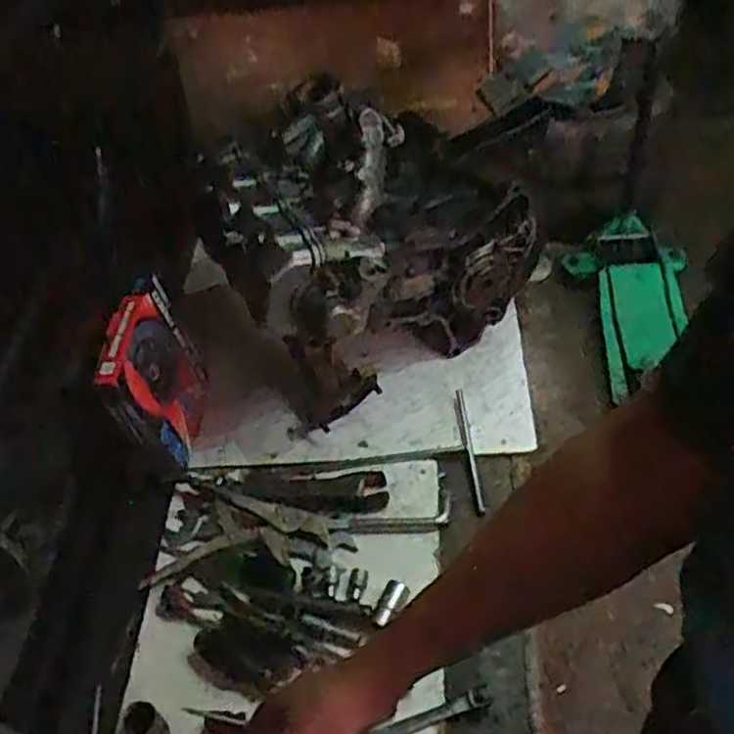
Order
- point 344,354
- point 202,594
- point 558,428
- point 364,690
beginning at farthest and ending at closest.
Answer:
point 558,428
point 344,354
point 202,594
point 364,690

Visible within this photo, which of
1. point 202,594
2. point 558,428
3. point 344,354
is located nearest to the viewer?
point 202,594

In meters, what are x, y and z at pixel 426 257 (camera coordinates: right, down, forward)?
(0.075, -0.139, 0.973)

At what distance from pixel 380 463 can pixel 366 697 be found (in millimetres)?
459

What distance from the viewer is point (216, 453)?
1.050 metres

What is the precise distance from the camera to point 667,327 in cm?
191.1

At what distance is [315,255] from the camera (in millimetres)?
900

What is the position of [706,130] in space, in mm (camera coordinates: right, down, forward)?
(882, -615, 1989)

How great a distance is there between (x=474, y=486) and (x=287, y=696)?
44.7 cm

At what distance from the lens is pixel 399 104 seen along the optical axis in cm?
126.7

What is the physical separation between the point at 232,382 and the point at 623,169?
1.386 meters

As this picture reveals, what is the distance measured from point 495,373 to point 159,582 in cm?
53.1

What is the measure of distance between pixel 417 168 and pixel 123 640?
2.387 feet

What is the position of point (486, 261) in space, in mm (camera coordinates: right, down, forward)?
(160, -141, 1023)

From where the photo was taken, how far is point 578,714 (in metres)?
0.802

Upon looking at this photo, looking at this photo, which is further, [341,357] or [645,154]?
[645,154]

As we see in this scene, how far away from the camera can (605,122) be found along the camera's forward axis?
1.993m

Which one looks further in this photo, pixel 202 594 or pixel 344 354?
pixel 344 354

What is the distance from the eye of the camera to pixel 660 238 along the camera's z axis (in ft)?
6.565

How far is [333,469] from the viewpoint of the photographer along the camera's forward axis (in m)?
1.024

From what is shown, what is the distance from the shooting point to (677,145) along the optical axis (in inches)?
78.26

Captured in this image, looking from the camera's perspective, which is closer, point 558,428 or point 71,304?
point 71,304

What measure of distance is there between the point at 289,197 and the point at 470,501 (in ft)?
1.458
